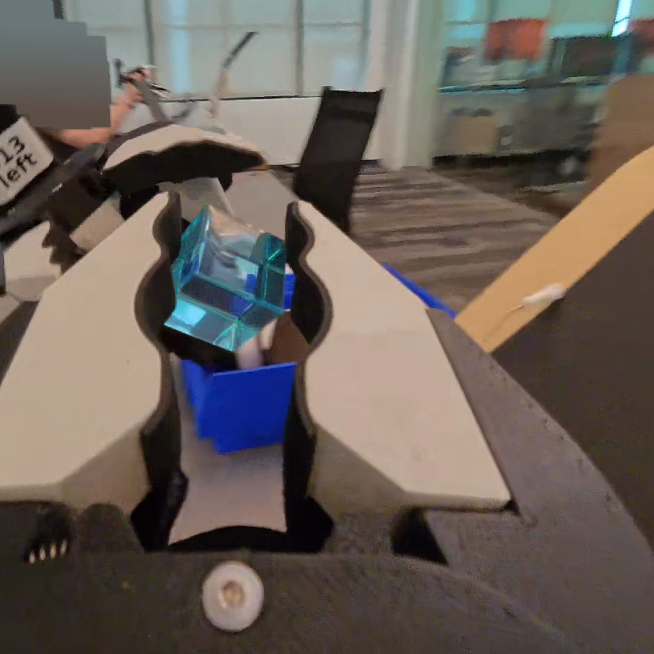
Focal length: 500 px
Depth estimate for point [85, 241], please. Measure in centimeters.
22.3 cm.
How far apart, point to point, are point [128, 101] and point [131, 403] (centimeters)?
248.6 cm.
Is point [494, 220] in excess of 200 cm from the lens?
Yes.
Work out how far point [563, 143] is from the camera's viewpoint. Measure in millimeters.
4925 mm.
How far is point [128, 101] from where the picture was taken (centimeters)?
210.9 cm.
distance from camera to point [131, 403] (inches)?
2.8 in.
